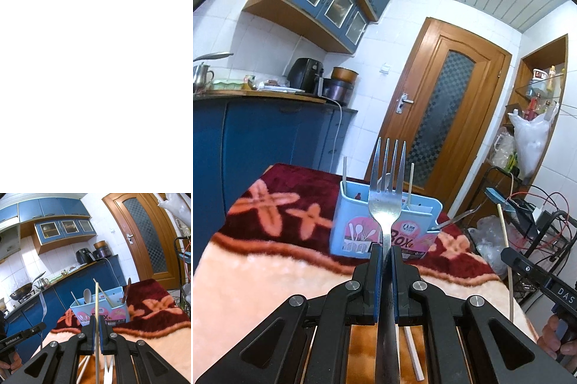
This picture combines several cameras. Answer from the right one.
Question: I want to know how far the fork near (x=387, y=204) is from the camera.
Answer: 14.1cm

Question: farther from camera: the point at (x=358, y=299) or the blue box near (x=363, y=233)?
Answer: The blue box near (x=363, y=233)

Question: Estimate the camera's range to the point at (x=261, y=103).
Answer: 52.7cm

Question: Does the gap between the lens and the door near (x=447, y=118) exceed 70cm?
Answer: Yes

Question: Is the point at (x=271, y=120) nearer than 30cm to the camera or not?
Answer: No

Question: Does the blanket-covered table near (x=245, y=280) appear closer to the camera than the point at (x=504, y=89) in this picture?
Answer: Yes

